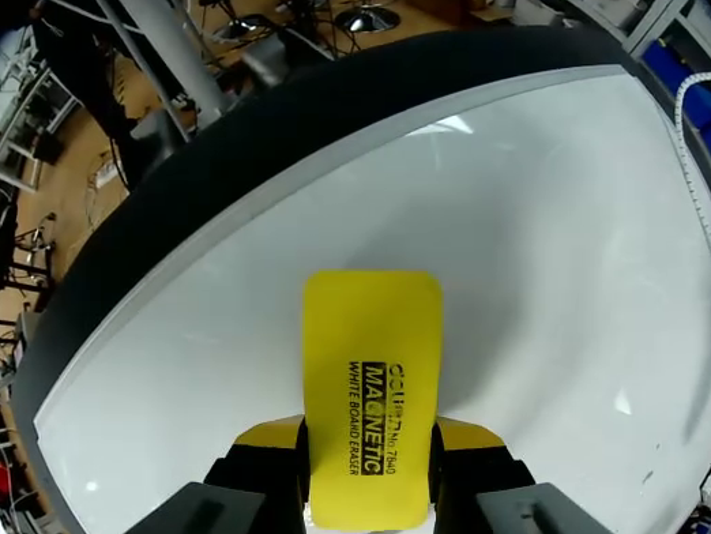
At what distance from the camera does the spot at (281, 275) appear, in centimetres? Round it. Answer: 14 centimetres
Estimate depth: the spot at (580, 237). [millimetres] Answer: 132 millimetres
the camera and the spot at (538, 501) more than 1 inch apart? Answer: yes
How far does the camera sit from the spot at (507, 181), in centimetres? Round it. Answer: 14 centimetres
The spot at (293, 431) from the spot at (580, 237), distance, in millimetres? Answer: 178 millimetres
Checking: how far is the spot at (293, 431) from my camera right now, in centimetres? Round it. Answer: 8 centimetres
